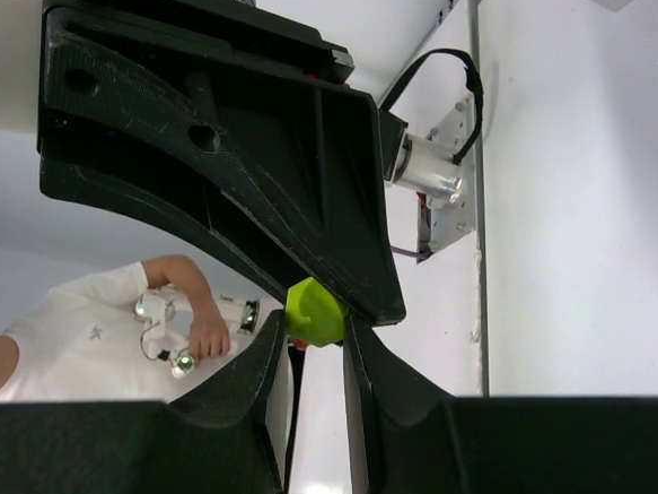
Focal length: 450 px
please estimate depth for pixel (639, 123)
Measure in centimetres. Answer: 34.5 cm
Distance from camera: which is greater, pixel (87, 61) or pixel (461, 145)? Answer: Pixel (461, 145)
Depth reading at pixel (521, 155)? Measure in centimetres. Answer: 47.0 cm
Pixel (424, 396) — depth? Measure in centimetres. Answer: 7.7 cm
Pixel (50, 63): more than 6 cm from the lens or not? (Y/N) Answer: Y
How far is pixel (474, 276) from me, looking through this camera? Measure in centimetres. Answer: 48.8 cm
